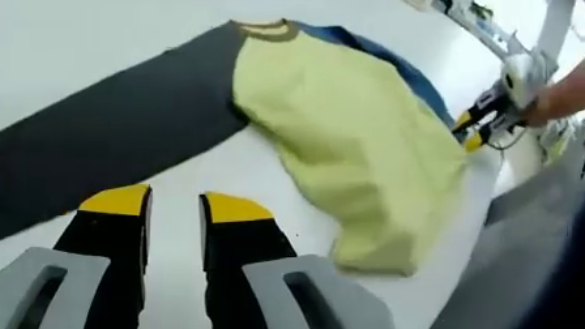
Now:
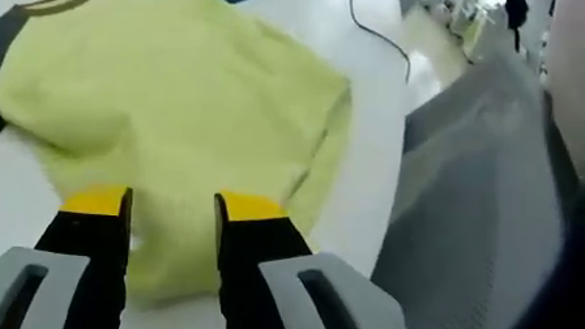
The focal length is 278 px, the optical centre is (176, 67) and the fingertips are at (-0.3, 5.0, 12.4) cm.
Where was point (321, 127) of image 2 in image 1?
[445, 184]
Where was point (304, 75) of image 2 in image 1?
[441, 145]
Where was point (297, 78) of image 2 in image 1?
[436, 147]
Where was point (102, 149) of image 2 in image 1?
[331, 162]
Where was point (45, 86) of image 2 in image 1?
[291, 101]
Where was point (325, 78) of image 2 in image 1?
[454, 152]
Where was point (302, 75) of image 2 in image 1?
[439, 145]
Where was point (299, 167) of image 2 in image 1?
[430, 209]
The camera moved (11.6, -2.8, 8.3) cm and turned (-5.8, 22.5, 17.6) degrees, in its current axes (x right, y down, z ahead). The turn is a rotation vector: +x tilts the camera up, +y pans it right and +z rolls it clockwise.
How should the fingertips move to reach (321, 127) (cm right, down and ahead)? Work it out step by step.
Match in image 1: (445, 184)
Lens distortion: too large to triangulate
Depth ~ 21.9 cm
Right of the camera ~ 13.0 cm
Down from the camera ~ 5.3 cm
From the fingertips = (right, down, depth) - fingertips = (13.0, 5.3, 21.9) - (-0.3, 5.0, 12.4) = (13.3, 0.3, 9.5) cm
Between the fingers? no
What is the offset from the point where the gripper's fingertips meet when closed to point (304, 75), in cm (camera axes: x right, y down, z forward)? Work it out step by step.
Match in image 1: (441, 145)
Lens distortion: too large to triangulate
Depth ~ 27.3 cm
Right of the camera ~ 13.7 cm
Down from the camera ~ 0.8 cm
From the fingertips = (right, down, depth) - fingertips = (13.7, 0.8, 27.3) - (-0.3, 5.0, 12.4) = (14.0, -4.2, 14.9) cm
Between the fingers? no
